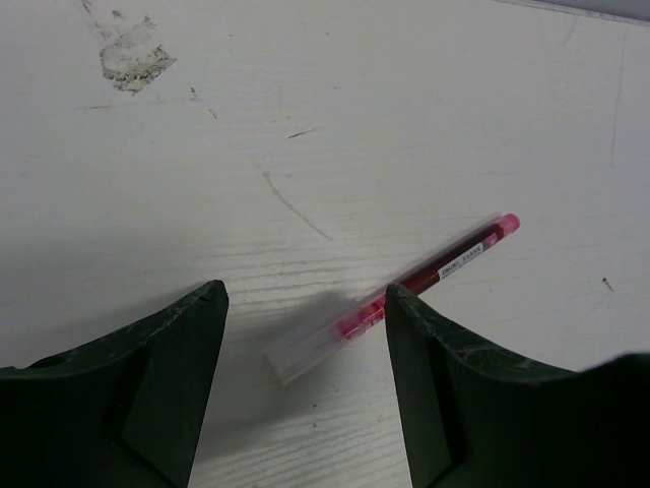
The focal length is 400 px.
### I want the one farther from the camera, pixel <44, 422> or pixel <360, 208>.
Pixel <360, 208>

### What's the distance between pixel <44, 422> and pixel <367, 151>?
6.3 in

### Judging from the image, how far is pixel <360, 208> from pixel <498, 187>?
3.3 in

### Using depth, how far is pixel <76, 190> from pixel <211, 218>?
1.9 in

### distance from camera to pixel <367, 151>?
7.3 in

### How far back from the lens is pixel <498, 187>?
8.2 in

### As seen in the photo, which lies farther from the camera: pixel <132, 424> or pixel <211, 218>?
Pixel <211, 218>

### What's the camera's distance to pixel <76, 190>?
5.6 in

